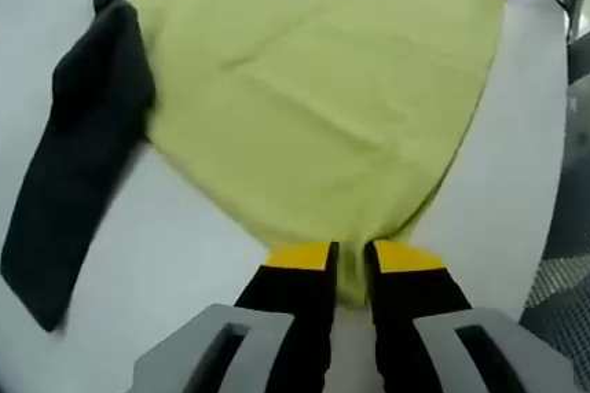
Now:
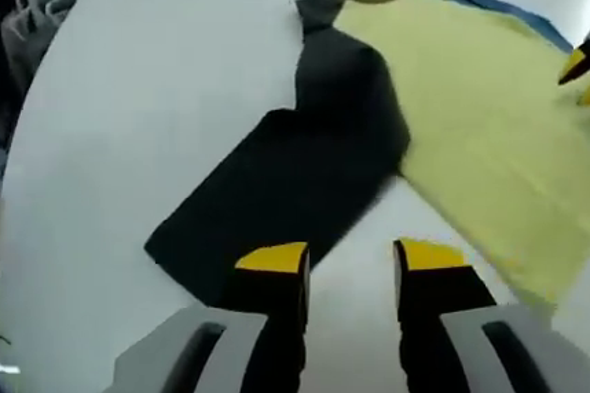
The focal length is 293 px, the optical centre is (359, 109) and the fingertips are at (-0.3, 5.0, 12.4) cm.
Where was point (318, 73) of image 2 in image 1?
[73, 53]
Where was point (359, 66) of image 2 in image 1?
[106, 31]
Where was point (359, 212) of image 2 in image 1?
[108, 195]
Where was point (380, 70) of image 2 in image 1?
[128, 28]
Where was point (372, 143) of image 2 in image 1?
[110, 112]
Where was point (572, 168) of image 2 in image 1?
[400, 77]
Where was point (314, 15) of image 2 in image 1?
out of view
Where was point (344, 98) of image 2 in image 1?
[95, 72]
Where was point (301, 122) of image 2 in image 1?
[74, 109]
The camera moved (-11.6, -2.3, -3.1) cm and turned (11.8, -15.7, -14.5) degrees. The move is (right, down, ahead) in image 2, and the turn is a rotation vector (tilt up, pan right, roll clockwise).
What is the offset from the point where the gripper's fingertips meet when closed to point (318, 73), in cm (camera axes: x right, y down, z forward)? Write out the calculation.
Match in image 1: (73, 53)
Lens distortion: too large to triangulate
Depth ≈ 21.8 cm
Right of the camera = (x - centre x) × depth / focal length = (318 - 359) × 21.8 / 293 = -3.1 cm
Down from the camera = (y - centre y) × depth / focal length = (73 - 109) × 21.8 / 293 = -2.7 cm
Offset = (right, down, depth) - fingertips = (-3.1, -2.7, 21.8) - (-0.3, 5.0, 12.4) = (-2.8, -7.7, 9.4) cm
Would the fingertips close on that exact spot? no
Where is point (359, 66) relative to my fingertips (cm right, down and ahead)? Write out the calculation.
Match in image 1: (106, 31)
Lens distortion: too large to triangulate
Depth ≈ 22.4 cm
Right of the camera = (x - centre x) × depth / focal length = (359 - 359) × 22.4 / 293 = 0.0 cm
Down from the camera = (y - centre y) × depth / focal length = (66 - 109) × 22.4 / 293 = -3.3 cm
Offset = (right, down, depth) - fingertips = (0.0, -3.3, 22.4) - (-0.3, 5.0, 12.4) = (0.3, -8.3, 10.0) cm
Would the fingertips close on that exact spot? no
